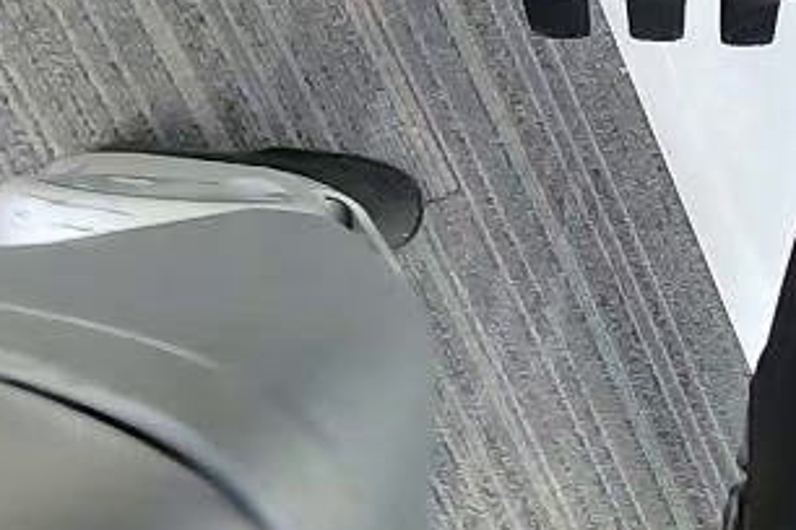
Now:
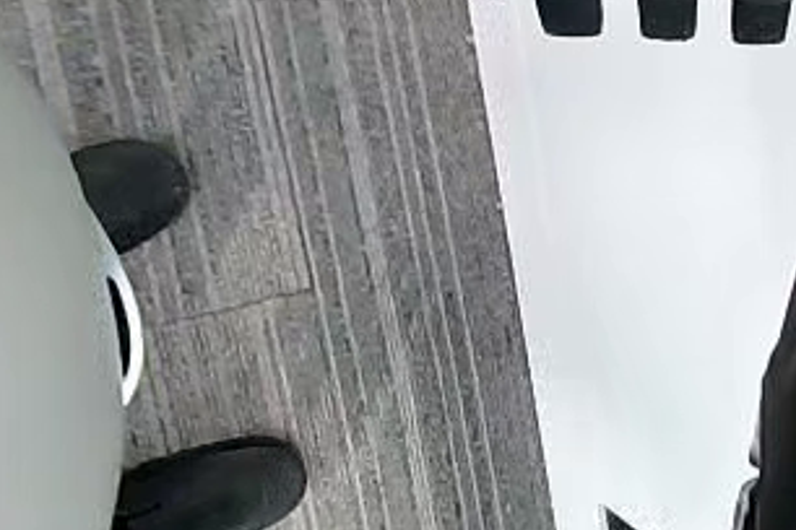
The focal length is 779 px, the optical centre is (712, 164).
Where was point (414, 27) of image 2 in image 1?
out of view
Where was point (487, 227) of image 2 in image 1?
[620, 94]
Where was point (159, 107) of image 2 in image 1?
[264, 33]
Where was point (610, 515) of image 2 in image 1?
out of view
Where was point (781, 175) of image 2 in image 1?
out of view
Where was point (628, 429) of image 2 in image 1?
out of view
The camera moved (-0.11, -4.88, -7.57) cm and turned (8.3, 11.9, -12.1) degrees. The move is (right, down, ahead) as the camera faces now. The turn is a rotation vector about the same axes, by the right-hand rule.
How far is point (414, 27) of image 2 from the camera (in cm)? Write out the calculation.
Match in image 1: out of view, so can't triangulate
Depth ≈ 61.9 cm
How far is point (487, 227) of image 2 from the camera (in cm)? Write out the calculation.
Match in image 1: (620, 94)
Lens distortion: small
Corrected for the turn = (620, 94) rotated by (-8.3, -11.9, 12.1) degrees = (457, 170)
Parallax in y = 170 - 227 = -57 px
Pixels from centre = 170 - 164 = 6 px
Depth = (focal length · move down - pixels from centre · move ahead) / parallax = (779 · (-4.88) - 6 · (-7.57)) / (-57) = (-3801.52 - (-45.42)) / (-57) = -3756.1 / (-57) = 65.9 cm
